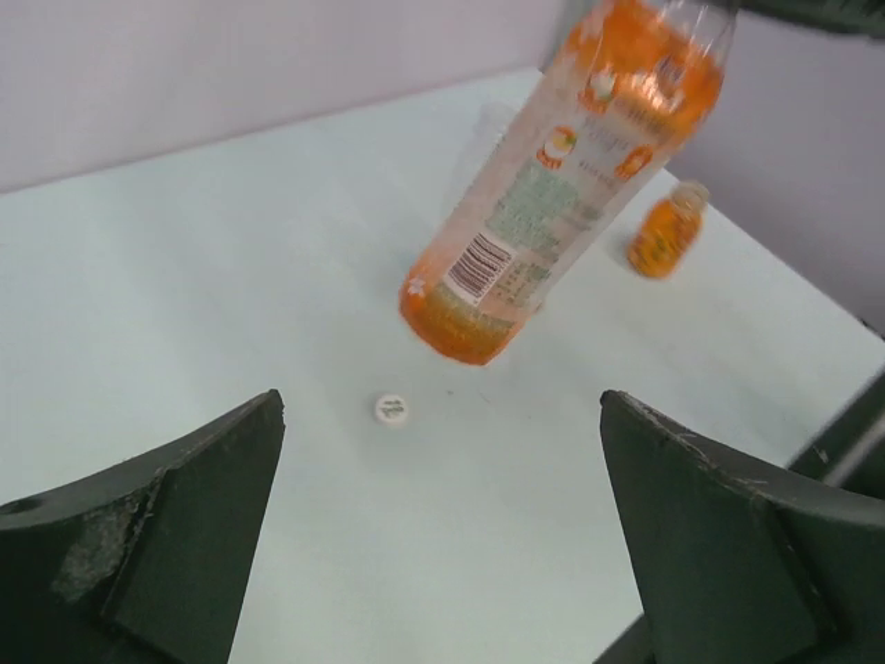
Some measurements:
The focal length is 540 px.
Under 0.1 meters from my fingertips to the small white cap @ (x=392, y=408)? no
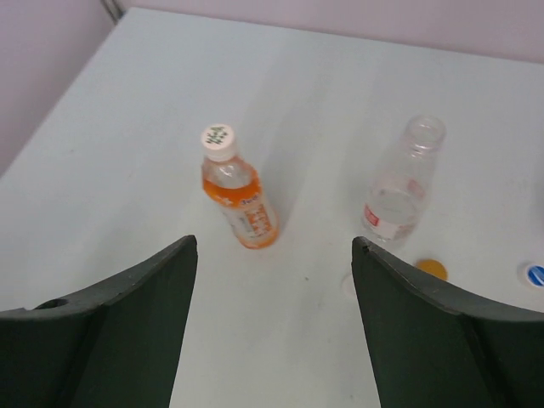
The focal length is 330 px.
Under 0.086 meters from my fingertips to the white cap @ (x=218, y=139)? no
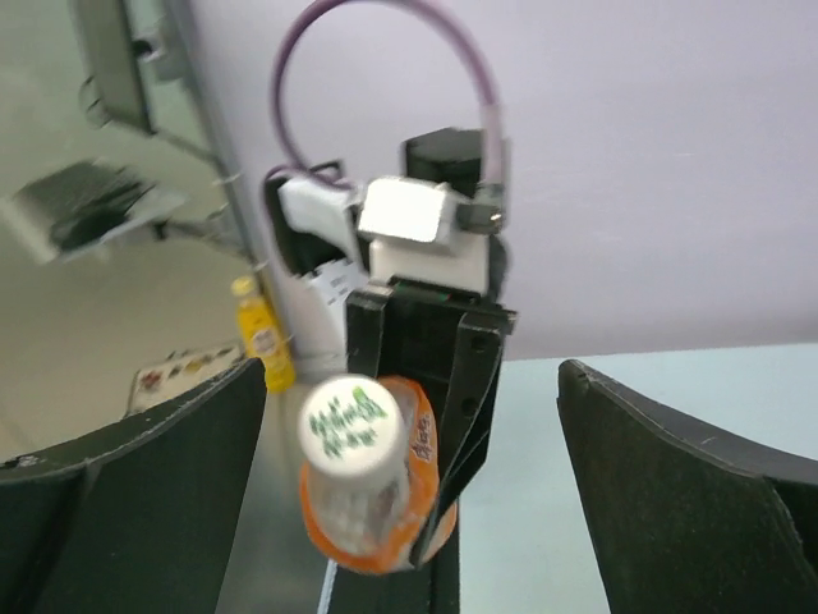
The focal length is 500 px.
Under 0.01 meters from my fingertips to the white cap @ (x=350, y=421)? no
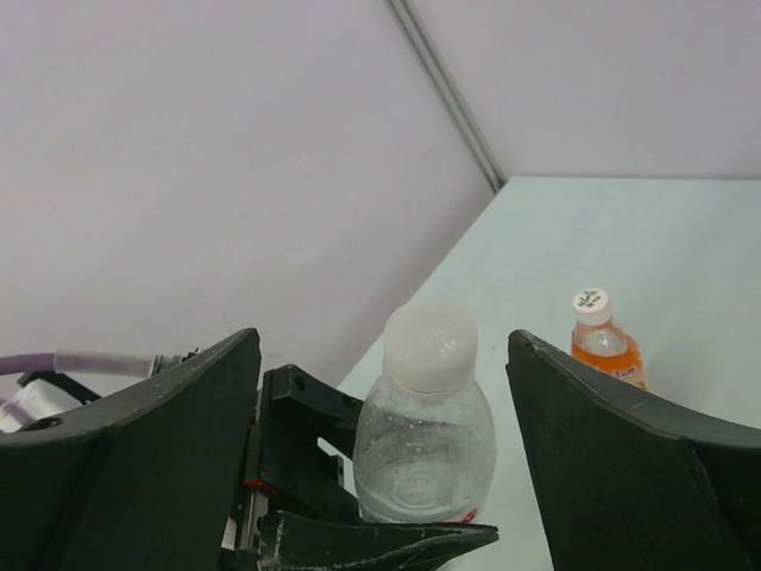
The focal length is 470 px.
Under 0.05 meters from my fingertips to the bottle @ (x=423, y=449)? no
